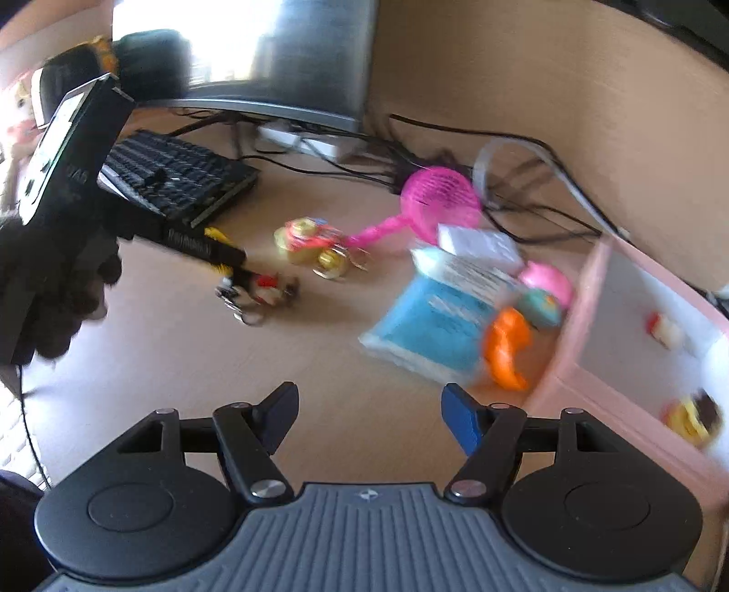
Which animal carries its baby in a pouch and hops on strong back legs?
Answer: A kangaroo carries its baby in a pouch and hops on strong back legs.
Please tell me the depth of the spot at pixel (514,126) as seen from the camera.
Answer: About 35.3 centimeters
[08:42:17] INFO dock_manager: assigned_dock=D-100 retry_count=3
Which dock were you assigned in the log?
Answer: Dock D-100
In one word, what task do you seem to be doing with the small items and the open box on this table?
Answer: Tidying
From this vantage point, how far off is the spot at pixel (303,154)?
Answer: About 49.1 centimeters
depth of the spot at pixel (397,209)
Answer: About 38.9 centimeters
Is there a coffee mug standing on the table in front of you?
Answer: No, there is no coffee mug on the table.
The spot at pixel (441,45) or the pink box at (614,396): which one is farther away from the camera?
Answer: The spot at pixel (441,45)
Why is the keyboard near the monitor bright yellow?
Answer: The keyboard isn't yellow; it is black.
